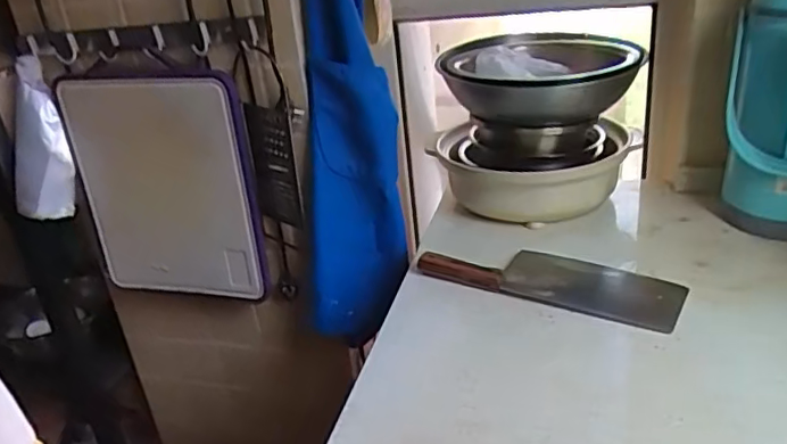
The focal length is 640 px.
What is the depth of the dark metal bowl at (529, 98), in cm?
98.2
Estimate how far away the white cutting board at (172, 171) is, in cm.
99.8
